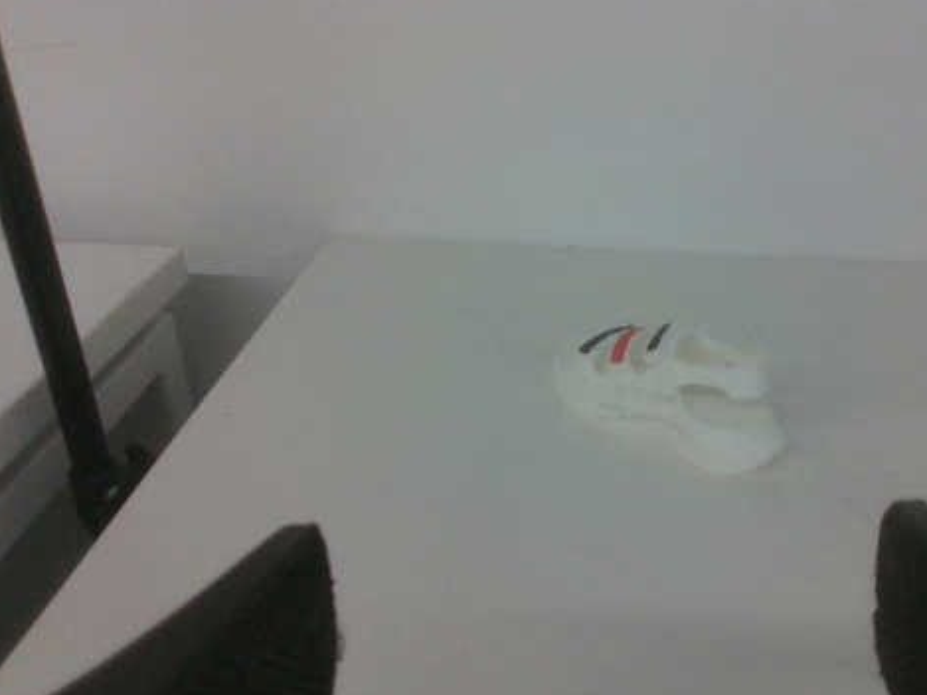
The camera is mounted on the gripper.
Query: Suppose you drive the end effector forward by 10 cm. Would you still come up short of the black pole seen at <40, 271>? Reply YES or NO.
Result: YES.
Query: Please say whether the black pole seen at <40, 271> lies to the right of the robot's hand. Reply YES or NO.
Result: NO.
